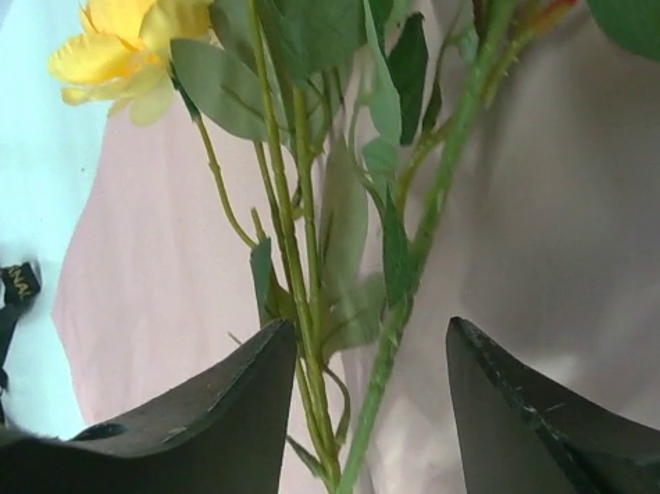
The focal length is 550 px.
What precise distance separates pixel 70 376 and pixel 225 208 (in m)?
0.270

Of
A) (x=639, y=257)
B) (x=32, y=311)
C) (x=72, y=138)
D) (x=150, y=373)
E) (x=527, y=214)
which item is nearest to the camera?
(x=639, y=257)

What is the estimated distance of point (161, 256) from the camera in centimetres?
30.0

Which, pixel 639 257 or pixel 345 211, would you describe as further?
pixel 345 211

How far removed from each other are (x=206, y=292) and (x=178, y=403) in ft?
0.598

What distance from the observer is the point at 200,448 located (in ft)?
0.234

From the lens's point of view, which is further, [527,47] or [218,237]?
[218,237]

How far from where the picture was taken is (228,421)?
0.277 ft

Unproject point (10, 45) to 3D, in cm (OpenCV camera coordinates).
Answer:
(-27.5, -17.4, 49.7)

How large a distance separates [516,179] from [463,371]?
0.181ft

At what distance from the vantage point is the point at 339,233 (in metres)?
0.182

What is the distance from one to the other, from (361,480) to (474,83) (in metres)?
0.142

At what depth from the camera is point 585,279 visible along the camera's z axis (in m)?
0.131

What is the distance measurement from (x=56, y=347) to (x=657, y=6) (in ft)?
1.560

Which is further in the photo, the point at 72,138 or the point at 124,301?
the point at 72,138

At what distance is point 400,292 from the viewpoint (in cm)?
14.6

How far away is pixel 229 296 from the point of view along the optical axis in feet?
0.828

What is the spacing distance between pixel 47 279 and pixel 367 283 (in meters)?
0.370

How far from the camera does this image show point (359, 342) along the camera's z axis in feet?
0.608

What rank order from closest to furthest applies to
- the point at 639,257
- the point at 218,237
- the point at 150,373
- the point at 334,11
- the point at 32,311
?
the point at 639,257, the point at 334,11, the point at 218,237, the point at 150,373, the point at 32,311

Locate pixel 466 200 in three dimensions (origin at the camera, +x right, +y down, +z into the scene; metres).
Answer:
(0.039, -0.013, 0.156)

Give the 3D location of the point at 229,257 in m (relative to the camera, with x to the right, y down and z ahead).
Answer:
(-0.045, 0.005, 0.250)

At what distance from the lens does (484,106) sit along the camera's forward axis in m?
0.144
